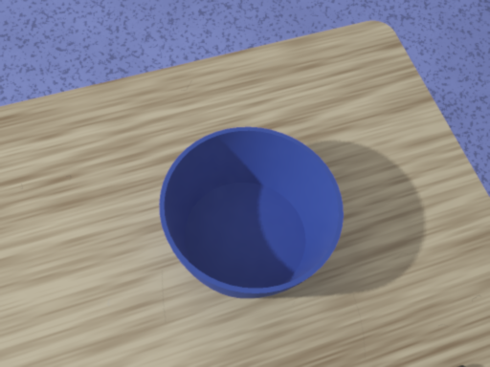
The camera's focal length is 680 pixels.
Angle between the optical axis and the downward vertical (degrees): 28°
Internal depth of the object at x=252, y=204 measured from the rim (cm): 4.7cm
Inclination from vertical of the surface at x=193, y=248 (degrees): 90°
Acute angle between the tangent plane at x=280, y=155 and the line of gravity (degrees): 14°
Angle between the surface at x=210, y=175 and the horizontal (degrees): 73°
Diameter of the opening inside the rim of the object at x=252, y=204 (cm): 10.5cm
